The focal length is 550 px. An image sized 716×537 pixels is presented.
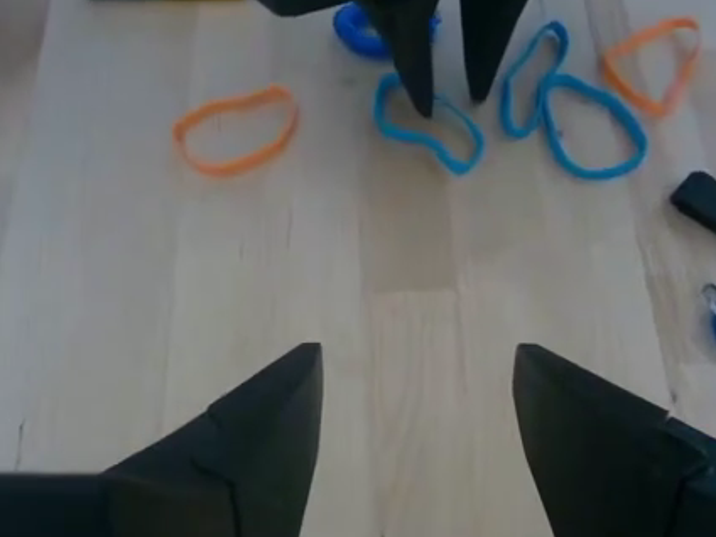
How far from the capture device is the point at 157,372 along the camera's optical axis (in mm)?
260

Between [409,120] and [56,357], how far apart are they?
218mm

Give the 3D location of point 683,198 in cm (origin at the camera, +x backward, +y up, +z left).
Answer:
(-27.0, 3.5, -16.3)

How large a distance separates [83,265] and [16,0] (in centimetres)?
19.2

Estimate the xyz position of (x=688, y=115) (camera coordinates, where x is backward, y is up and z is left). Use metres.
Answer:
(-0.297, 0.084, -0.182)

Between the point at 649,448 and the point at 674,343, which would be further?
the point at 674,343

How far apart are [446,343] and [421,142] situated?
0.111m

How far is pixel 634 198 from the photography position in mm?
281

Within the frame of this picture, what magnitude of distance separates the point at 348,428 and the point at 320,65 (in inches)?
8.02

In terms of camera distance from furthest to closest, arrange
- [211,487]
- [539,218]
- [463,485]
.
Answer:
[539,218], [463,485], [211,487]

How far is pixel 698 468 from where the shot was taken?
0.196 feet

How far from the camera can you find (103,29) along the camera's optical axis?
33.3 cm

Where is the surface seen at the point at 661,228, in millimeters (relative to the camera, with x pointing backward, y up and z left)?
(-275, 20, -155)

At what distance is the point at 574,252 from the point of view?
272 mm

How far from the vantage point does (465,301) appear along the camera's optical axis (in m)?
0.266

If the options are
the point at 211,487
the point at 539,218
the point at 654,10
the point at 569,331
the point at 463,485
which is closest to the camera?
the point at 211,487

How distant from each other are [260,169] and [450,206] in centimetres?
10.3

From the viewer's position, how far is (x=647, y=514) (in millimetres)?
63

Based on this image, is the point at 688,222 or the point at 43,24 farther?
the point at 43,24

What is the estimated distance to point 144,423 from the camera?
25.3 cm

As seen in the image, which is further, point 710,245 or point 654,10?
point 654,10

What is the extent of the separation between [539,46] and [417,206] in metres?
0.127

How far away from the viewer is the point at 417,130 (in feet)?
0.984
